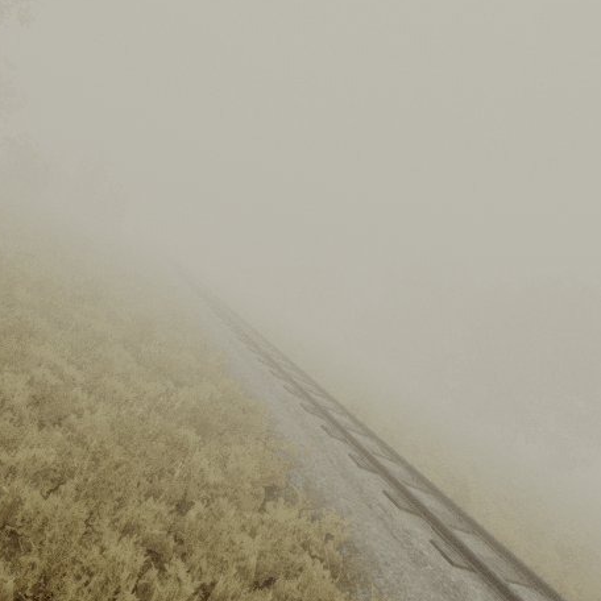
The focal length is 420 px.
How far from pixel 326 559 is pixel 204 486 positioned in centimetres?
184

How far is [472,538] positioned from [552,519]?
12.1m

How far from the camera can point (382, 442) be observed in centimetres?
1059

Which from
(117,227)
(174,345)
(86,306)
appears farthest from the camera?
(117,227)

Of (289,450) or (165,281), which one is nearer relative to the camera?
(289,450)

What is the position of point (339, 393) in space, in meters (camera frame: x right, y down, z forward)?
(1.56, 3.92, 17.54)

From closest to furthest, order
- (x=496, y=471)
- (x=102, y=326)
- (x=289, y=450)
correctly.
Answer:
(x=289, y=450)
(x=102, y=326)
(x=496, y=471)

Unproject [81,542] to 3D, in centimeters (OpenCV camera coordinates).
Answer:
(-172, 190, 304)

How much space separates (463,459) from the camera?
1939 cm

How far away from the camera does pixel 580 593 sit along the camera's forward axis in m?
8.96

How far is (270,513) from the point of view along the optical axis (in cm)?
514

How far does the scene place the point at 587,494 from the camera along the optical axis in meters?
34.5

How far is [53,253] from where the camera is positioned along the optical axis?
14.0m

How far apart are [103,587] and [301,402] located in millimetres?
7722

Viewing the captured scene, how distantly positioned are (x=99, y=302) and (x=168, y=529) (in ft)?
24.7

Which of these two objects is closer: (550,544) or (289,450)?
(289,450)

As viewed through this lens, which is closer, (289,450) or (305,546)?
(305,546)
